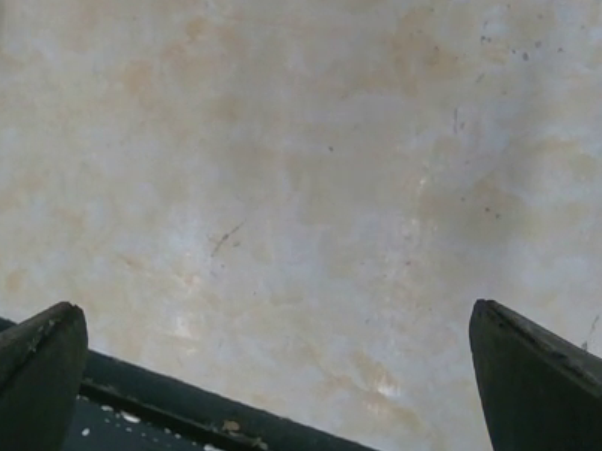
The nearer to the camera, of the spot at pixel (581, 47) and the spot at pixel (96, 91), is the spot at pixel (581, 47).
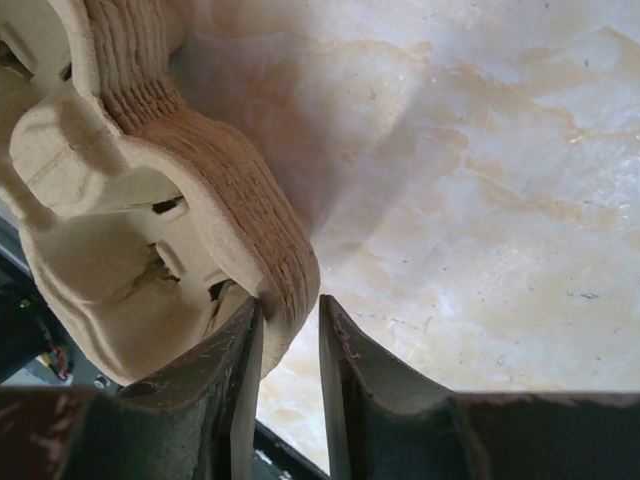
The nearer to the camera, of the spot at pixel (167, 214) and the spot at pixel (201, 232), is the spot at pixel (201, 232).
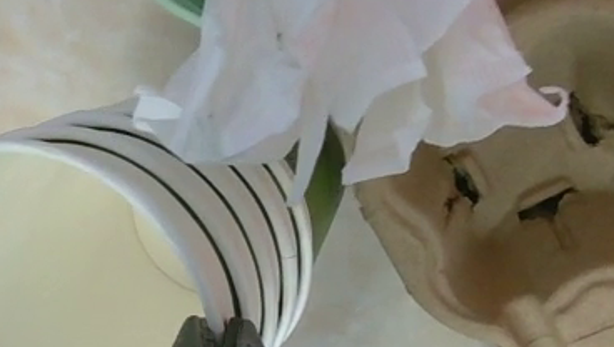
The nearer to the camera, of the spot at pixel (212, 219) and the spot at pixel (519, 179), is the spot at pixel (212, 219).
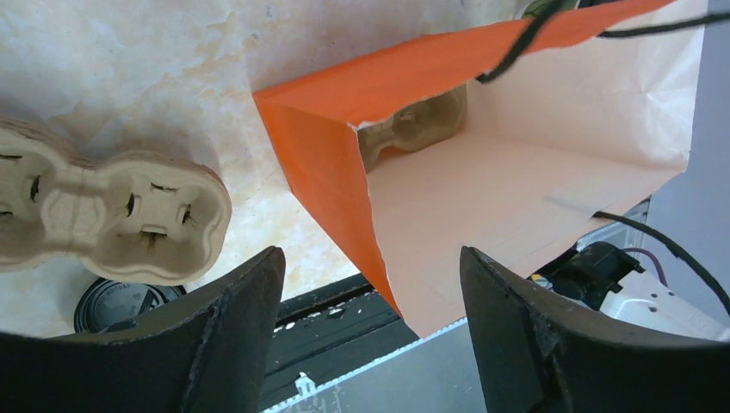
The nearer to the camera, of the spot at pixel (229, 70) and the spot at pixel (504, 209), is the spot at pixel (504, 209).
